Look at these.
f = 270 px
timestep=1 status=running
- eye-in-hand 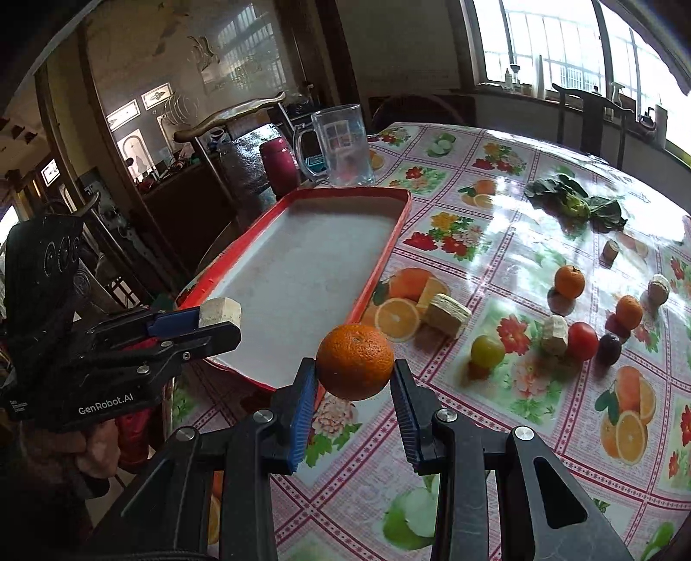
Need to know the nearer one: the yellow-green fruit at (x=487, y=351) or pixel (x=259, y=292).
The yellow-green fruit at (x=487, y=351).

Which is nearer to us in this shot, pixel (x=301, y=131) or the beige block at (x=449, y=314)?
The beige block at (x=449, y=314).

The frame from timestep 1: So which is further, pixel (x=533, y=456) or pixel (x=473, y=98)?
Pixel (x=473, y=98).

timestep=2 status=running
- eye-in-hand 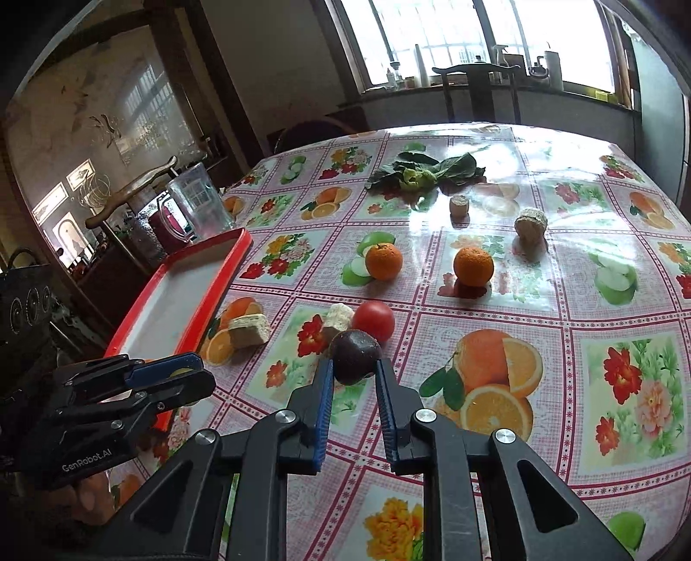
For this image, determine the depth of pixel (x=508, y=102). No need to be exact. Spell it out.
Ninety-one centimetres.

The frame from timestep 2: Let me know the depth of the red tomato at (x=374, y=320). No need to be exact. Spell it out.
Eighteen centimetres.

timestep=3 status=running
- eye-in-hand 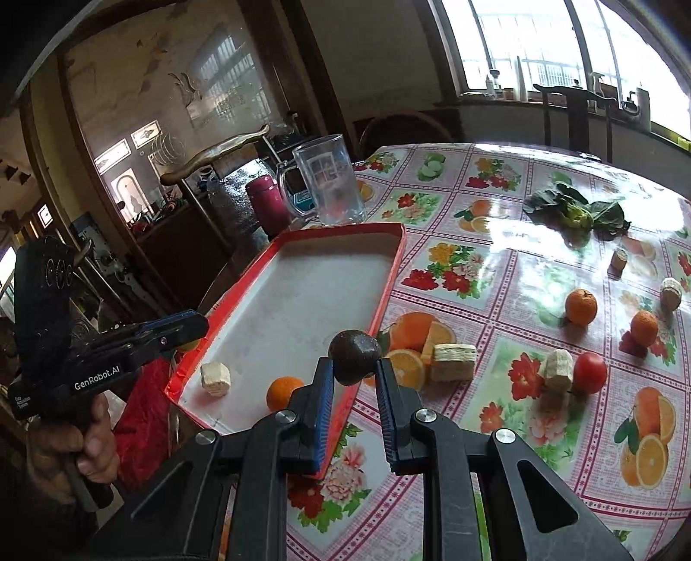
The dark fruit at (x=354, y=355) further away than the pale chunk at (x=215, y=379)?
No.

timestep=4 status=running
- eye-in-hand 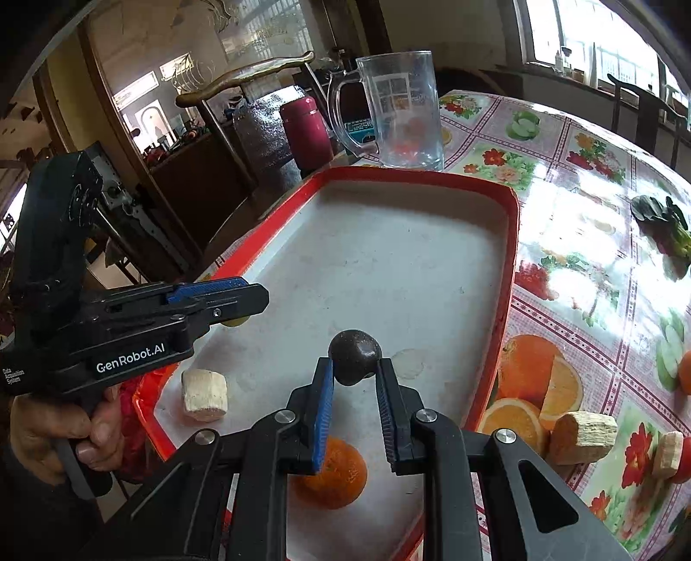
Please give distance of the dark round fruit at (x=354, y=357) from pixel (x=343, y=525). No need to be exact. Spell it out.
Nine centimetres.

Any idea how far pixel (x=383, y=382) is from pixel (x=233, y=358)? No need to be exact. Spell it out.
Thirteen centimetres.

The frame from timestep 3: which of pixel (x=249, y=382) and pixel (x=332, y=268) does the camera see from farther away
Pixel (x=332, y=268).

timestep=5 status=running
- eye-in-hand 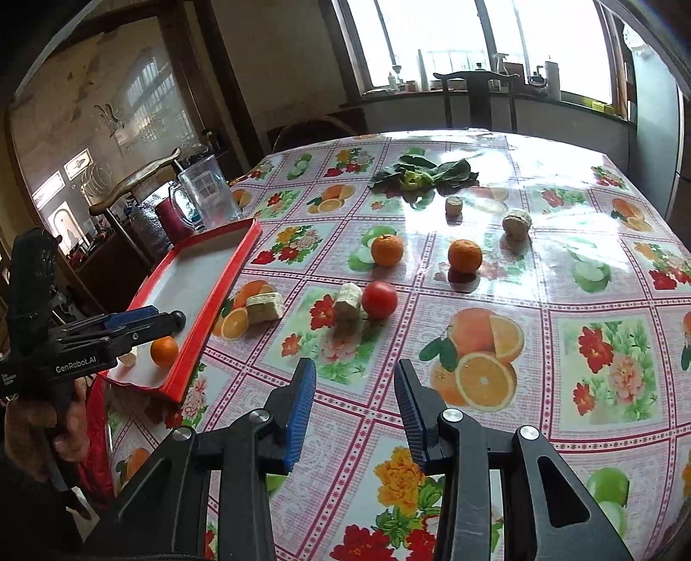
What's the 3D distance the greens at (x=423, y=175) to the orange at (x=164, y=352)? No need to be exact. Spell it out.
Forty-one centimetres.

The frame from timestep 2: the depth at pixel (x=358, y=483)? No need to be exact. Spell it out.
Thirteen centimetres.

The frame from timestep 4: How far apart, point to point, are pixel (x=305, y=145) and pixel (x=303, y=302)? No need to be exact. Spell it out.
Thirty-three centimetres.

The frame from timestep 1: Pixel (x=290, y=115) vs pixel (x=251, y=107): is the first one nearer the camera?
No.

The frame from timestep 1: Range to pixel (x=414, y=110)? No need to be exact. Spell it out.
One hundred forty-three centimetres.

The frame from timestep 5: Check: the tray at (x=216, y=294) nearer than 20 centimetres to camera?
No.

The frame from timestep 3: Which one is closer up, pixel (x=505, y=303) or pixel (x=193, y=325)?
Pixel (x=193, y=325).

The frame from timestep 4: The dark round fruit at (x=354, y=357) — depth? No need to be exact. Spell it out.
Twelve centimetres.

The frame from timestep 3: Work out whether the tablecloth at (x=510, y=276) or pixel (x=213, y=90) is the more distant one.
Pixel (x=213, y=90).

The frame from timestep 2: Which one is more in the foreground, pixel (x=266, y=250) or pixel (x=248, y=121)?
Pixel (x=266, y=250).

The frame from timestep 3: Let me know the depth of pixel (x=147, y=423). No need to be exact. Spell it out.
Forty-five centimetres.

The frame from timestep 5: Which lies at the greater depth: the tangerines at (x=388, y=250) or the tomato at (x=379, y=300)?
The tangerines.

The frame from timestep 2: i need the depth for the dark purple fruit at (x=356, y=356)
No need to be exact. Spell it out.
Twelve centimetres.

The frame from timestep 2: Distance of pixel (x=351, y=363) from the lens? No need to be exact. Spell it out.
Twelve centimetres.

